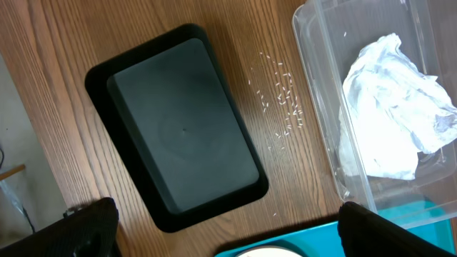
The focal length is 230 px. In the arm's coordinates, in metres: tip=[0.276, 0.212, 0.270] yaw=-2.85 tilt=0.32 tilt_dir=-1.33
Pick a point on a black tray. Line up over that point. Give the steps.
Black tray: pixel (158, 90)
Going straight down, the gripper lands at: (225, 127)
Gap right in the picture ≈ -0.106 m
Gap up in the picture ≈ 0.057 m
Picture right, in the arm's axes = (cos(yaw), sin(yaw)) = (cos(-2.85), sin(-2.85)) = (-0.958, -0.287)
Picture up, in the arm's axes = (-sin(yaw), cos(yaw)) = (0.287, -0.958)
Move = gap right × picture right + gap up × picture up = -0.106 × (-0.958, -0.287) + 0.057 × (0.287, -0.958) = (0.118, -0.024) m
New position = tip + move = (0.276, 0.212) + (0.118, -0.024) = (0.394, 0.188) m
Length of the move = √(0.118² + (-0.024)²) = 0.120 m
Lined up before moving (within 0.02 m)? 0.120 ≥ 0.02, so no
